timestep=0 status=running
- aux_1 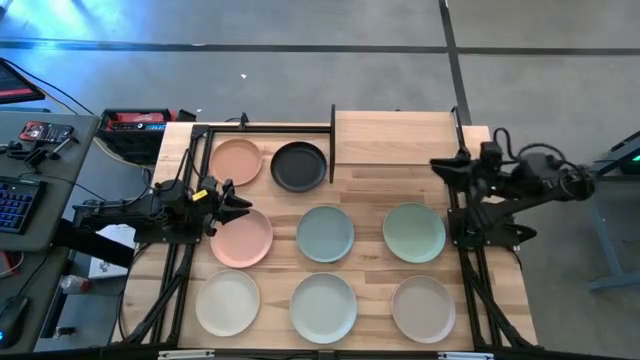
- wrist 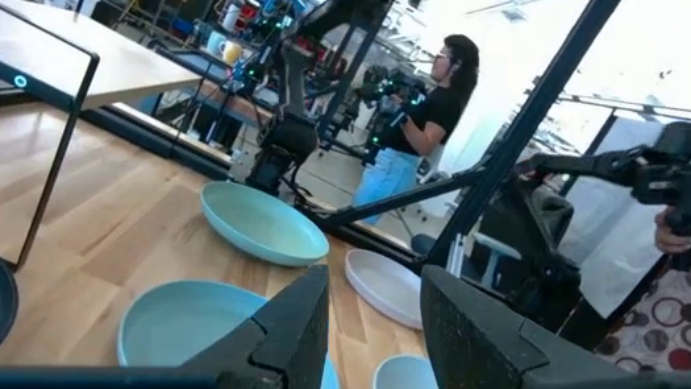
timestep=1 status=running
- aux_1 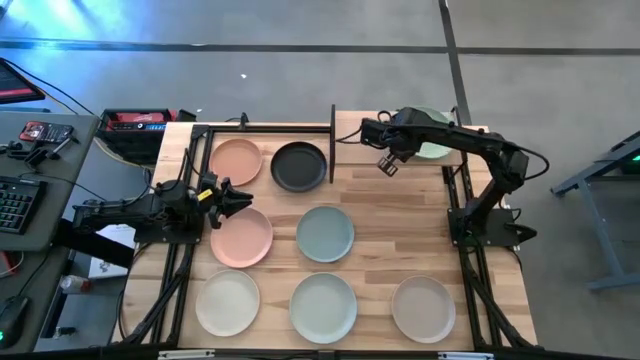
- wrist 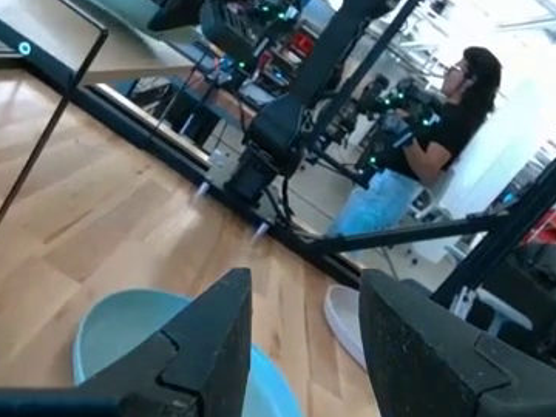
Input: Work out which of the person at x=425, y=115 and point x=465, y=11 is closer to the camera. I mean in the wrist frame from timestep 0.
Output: the person at x=425, y=115
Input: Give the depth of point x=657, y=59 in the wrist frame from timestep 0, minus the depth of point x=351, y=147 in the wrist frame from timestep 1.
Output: 88 cm
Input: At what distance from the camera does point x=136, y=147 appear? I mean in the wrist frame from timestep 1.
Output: 75 cm
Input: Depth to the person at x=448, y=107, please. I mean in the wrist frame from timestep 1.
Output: 215 cm
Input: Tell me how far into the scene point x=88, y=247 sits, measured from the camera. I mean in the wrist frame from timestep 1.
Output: 44 cm
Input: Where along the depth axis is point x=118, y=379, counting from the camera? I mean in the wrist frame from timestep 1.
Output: 6 cm
